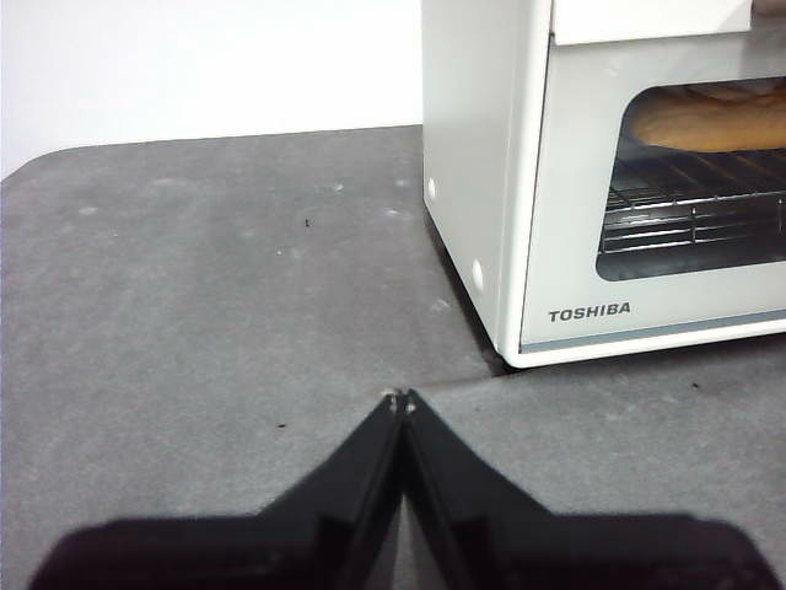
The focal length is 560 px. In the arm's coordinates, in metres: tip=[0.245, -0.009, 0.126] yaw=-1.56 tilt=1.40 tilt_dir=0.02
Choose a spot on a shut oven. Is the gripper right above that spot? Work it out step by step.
Shut oven: at (491, 186)
Where the gripper would land: below the picture
Offset right in the picture ≈ 0.041 m
Offset up in the picture ≈ 0.152 m
Picture right, in the arm's axes = (cos(yaw), sin(yaw)) = (cos(-1.56), sin(-1.56)) = (0.011, -1.000)
Picture up, in the arm's axes = (-sin(yaw), cos(yaw)) = (1.000, 0.011)
Move = offset right · picture right + offset up · picture up = 0.041 · (0.011, -1.000) + 0.152 · (1.000, 0.011) = (0.152, -0.039) m
New position = tip + move = (0.245, -0.009) + (0.152, -0.039) = (0.397, -0.048) m
Distance to move = √(0.152² + (-0.039)²) = 0.157 m
Lined up (within 0.02 m)? 0.157 ≥ 0.02, so no
